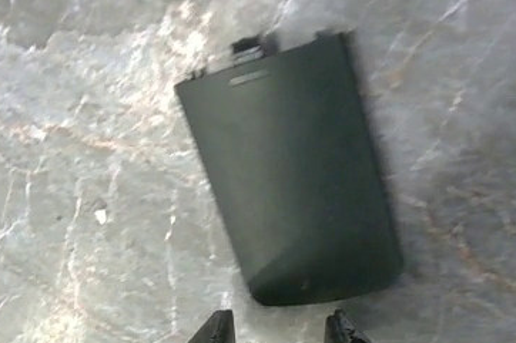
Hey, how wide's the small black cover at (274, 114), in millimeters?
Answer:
37 millimeters
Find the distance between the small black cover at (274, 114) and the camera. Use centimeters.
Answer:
12.7 centimeters
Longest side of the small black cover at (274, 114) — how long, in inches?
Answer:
2.2 inches
